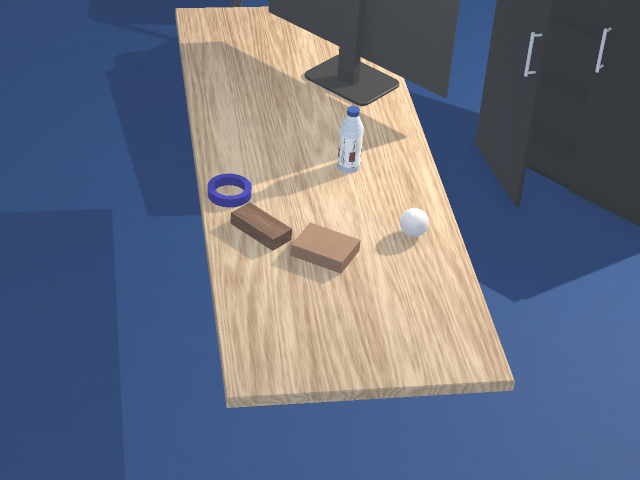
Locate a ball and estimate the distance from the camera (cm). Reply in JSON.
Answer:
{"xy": [414, 222], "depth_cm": 319.9}

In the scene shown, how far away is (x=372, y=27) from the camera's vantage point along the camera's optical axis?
363.5cm

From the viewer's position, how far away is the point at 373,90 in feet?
12.233

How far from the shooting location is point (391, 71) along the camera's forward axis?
12.001ft

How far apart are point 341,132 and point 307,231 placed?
1.054ft

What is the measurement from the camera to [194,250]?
171.29 inches

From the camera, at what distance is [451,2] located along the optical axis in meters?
3.418

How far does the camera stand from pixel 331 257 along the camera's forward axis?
311.3 cm

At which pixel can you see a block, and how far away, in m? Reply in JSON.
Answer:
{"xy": [261, 226], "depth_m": 3.187}

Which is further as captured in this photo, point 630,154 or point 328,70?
point 630,154

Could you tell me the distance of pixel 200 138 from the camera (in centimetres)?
351.7

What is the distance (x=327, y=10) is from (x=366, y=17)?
0.136 m

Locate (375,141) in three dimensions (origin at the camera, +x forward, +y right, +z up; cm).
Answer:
(355.2, 14.1, 25.0)

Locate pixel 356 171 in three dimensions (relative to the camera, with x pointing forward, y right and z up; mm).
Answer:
(3440, 90, 169)

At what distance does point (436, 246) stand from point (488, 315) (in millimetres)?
256

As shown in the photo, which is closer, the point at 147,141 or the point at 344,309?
the point at 344,309

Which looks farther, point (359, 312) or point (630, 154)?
point (630, 154)

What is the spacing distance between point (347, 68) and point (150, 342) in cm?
97.6

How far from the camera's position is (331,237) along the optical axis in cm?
317.0
